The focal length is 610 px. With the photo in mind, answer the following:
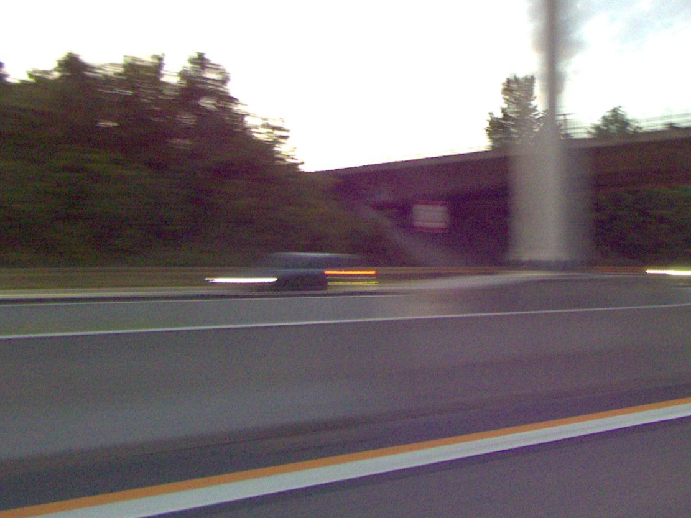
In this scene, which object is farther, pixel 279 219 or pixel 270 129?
pixel 270 129

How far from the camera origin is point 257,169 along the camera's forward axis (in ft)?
127

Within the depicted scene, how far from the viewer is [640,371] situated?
21.2ft

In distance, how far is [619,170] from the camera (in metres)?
31.9

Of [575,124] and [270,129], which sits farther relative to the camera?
[270,129]

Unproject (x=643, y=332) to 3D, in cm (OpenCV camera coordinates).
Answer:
(345, 82, 669)

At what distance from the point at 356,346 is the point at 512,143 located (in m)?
30.3

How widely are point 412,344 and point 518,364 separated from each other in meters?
1.21

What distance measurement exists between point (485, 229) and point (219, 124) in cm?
2111

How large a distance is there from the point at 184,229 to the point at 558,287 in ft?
92.0

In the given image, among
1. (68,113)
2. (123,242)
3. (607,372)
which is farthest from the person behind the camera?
(68,113)

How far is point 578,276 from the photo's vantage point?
837 cm

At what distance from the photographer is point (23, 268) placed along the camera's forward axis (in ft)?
99.2

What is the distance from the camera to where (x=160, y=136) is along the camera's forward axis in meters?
35.2

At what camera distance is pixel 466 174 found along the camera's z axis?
37.8 meters

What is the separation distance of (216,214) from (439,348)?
31.4 meters

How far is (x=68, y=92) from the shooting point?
34.5m

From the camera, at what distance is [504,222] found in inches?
1791

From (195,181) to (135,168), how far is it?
298 cm

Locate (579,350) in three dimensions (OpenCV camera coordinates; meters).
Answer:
(2.51, 0.95, 6.29)

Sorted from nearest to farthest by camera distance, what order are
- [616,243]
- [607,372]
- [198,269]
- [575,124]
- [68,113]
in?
[607,372], [575,124], [198,269], [68,113], [616,243]

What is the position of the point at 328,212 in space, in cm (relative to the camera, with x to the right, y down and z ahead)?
(-89, -258, 3643)

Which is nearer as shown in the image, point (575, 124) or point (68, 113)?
point (575, 124)
